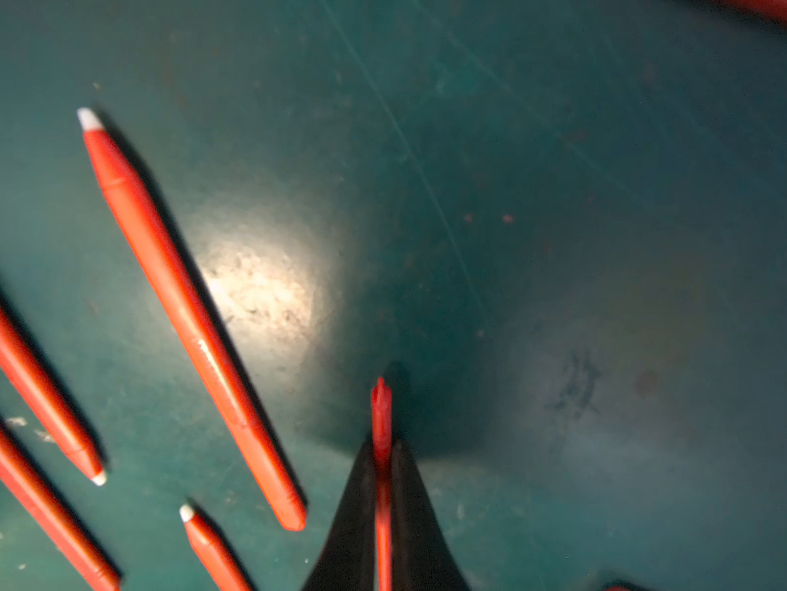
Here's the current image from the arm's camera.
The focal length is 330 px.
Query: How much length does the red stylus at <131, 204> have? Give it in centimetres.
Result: 11.5 cm.
